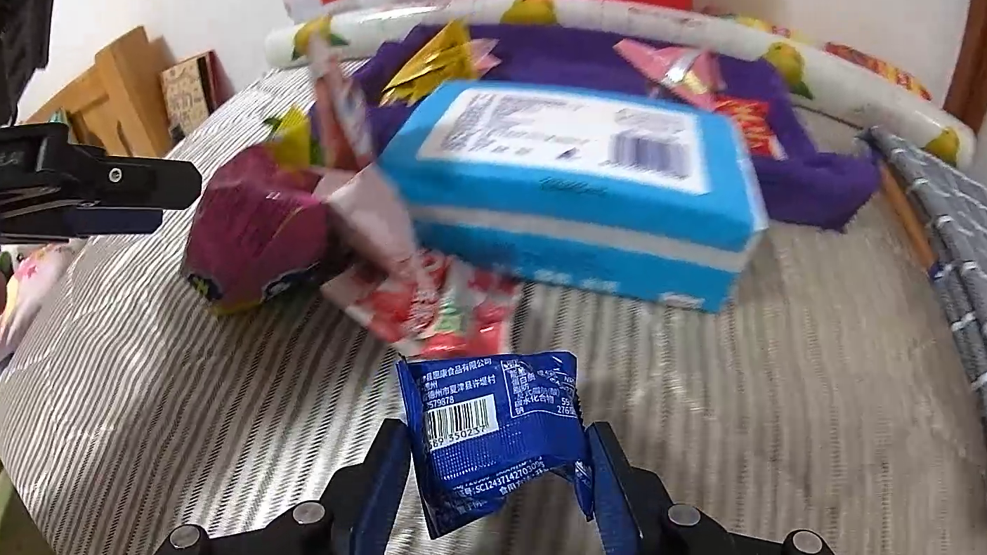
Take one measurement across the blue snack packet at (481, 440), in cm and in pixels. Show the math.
True size ≈ 4.6 cm
Edges: (411, 450), (582, 428)
Size in the image = sqrt((582 - 411)^2 + (450 - 428)^2) = 172 px
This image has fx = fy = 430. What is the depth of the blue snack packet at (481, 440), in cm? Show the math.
Depth = focal length * true size / size in the image = 430 * 4.6 / 172 = 11.5 cm
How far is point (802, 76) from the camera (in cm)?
29.0
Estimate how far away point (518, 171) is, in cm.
15.5
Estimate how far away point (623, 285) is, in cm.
18.0
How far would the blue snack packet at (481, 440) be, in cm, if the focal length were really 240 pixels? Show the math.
Depth = focal length * true size / size in the image = 240 * 4.6 / 172 = 6.4 cm
